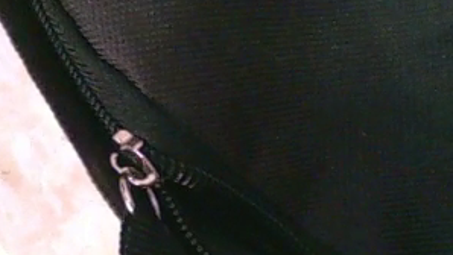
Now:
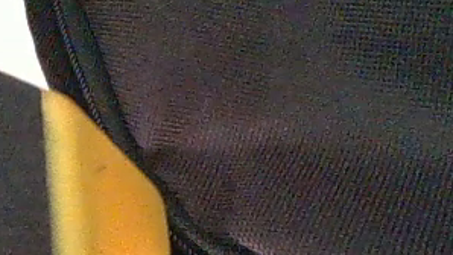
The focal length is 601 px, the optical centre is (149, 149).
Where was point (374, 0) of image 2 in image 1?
out of view
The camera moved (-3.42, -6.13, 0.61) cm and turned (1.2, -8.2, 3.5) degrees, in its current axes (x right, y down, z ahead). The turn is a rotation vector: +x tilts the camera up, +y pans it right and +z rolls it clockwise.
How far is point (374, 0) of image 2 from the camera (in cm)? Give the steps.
Match in image 1: out of view, so can't triangulate
Depth by eye: about 12.6 cm
